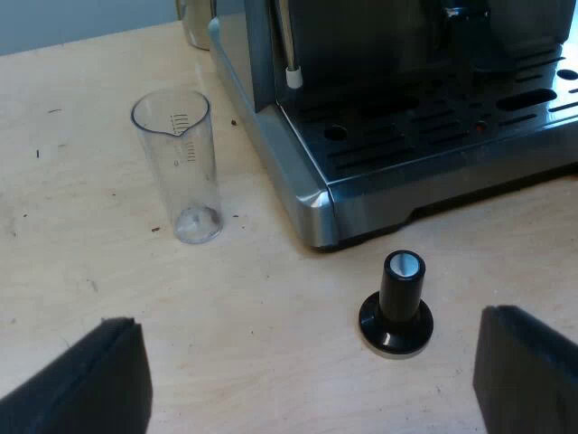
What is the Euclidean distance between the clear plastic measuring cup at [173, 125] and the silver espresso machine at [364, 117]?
approximately 6.1 inches
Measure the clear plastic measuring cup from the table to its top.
approximately 4.4 inches
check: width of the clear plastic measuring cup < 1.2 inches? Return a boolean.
false
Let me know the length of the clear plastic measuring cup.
approximately 4.7 inches
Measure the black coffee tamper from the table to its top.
approximately 2.7 inches
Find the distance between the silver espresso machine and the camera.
approximately 17.6 inches
